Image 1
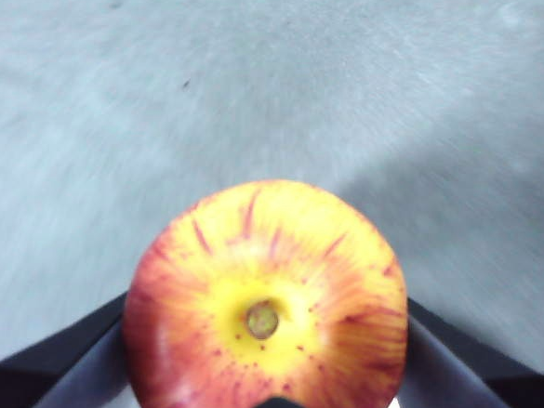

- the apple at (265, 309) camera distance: 3 in
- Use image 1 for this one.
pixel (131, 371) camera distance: 4 in
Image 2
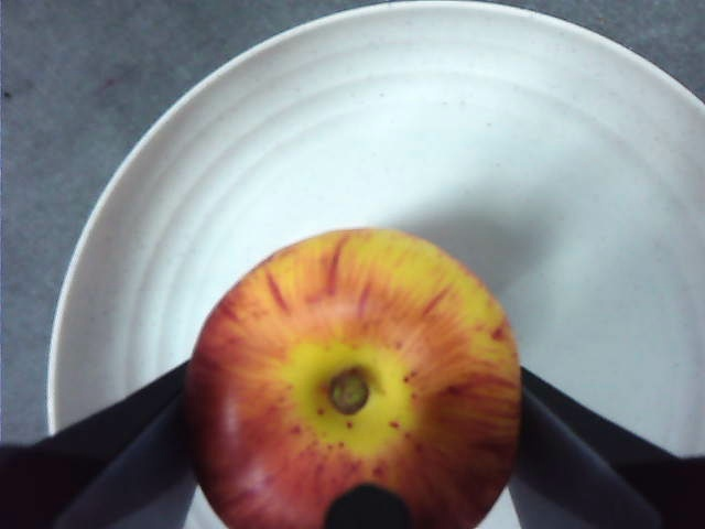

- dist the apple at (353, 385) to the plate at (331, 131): 4 in
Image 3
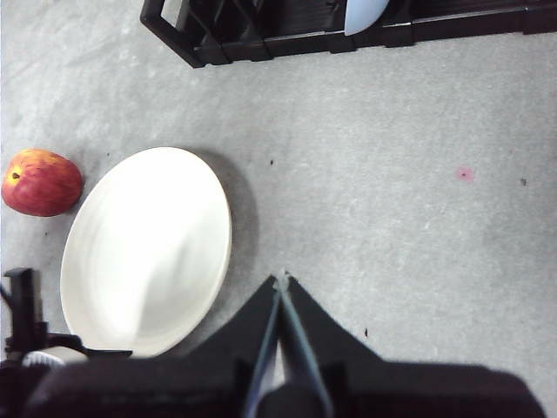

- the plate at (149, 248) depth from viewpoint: 15 in
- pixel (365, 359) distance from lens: 3 in
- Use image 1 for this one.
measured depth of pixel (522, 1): 10 in
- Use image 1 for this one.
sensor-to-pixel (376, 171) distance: 10 in
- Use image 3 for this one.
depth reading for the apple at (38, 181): 16 in
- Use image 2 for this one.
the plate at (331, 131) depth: 6 in
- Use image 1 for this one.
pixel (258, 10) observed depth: 10 in
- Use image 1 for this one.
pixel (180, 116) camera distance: 10 in
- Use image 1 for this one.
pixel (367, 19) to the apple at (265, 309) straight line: 9 in
